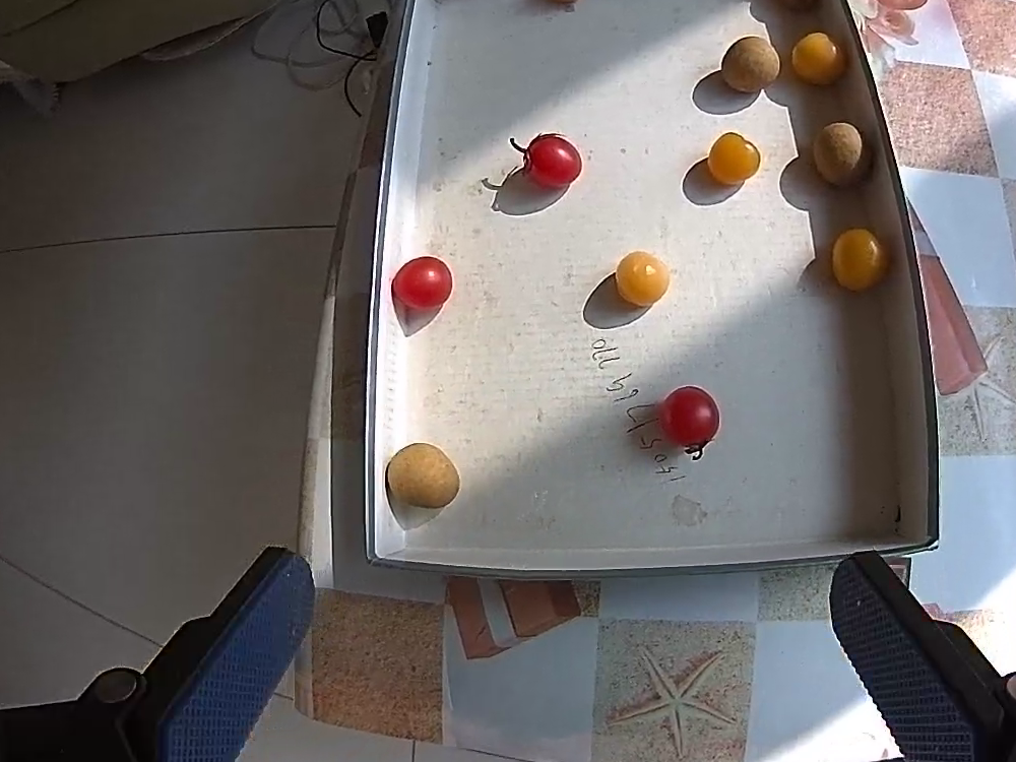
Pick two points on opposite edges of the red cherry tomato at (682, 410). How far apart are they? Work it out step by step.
Physical size ~ 2.3 cm
Endpoints: (666, 396), (714, 437)
Apparent size = sqrt((714 - 666)**2 + (437 - 396)**2) = 63 px
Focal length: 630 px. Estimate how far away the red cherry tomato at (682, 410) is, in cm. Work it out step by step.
Depth = focal length * physical size / apparent size = 630 * 2.3 / 63 = 23.0 cm
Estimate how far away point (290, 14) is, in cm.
103.8
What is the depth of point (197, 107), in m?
1.033
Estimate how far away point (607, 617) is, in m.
0.230
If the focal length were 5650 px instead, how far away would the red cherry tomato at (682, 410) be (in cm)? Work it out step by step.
Depth = focal length * physical size / apparent size = 5650 * 2.3 / 63 = 206.3 cm
